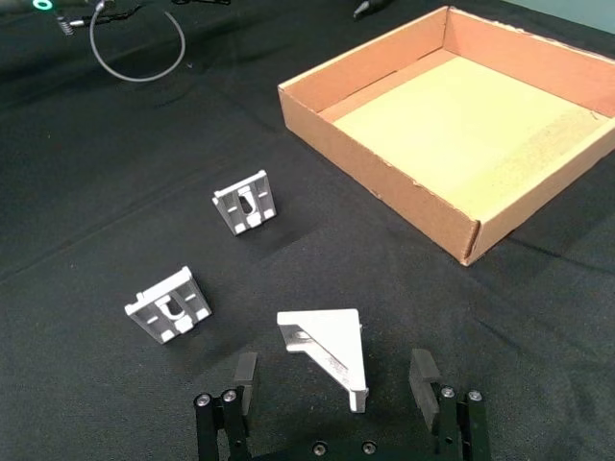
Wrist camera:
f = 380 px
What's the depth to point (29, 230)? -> 0.293 meters
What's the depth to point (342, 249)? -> 0.249 meters
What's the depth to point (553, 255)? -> 0.229 meters
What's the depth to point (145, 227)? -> 0.281 meters
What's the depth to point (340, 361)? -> 0.165 meters
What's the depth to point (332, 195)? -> 0.281 meters
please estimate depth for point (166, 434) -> 0.189 meters
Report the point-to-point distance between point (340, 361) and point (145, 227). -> 0.188 meters
